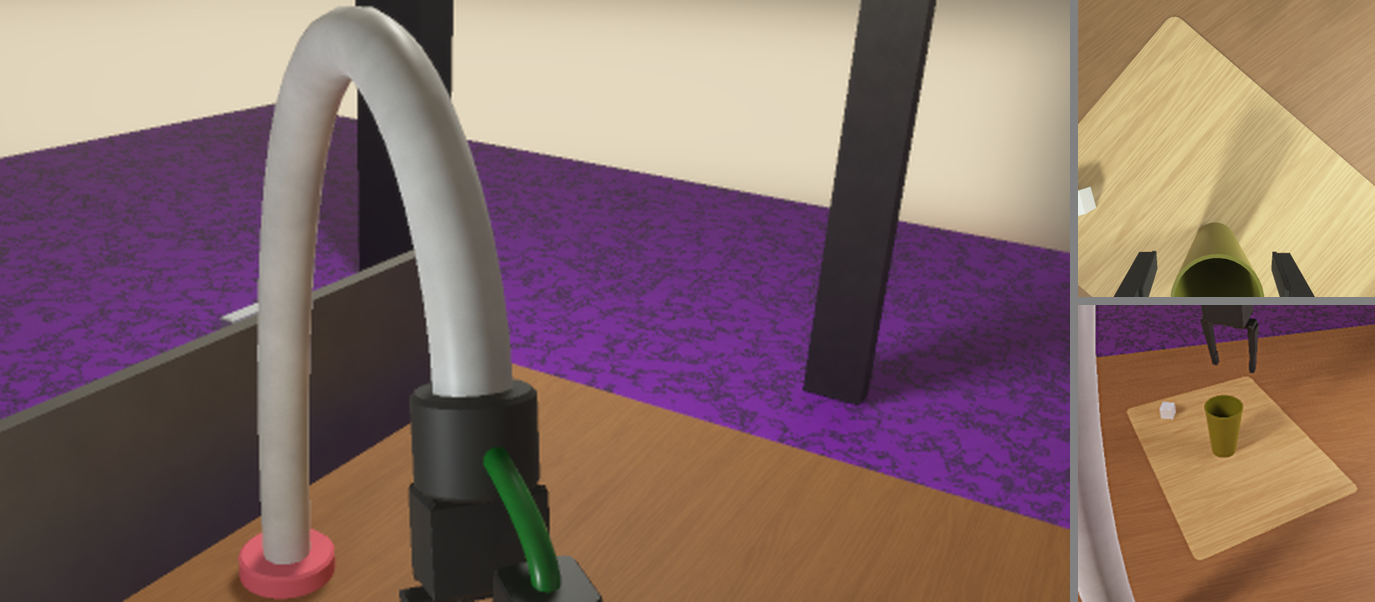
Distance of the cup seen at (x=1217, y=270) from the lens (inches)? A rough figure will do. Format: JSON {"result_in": 11}
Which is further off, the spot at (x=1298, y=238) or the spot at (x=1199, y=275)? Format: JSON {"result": "spot at (x=1298, y=238)"}
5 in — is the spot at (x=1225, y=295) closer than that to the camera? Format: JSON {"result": false}
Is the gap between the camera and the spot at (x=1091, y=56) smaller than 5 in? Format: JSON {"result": false}
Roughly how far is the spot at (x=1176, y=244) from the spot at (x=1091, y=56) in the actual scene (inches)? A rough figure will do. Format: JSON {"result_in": 10}
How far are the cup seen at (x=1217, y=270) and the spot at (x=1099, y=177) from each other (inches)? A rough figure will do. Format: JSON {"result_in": 7}
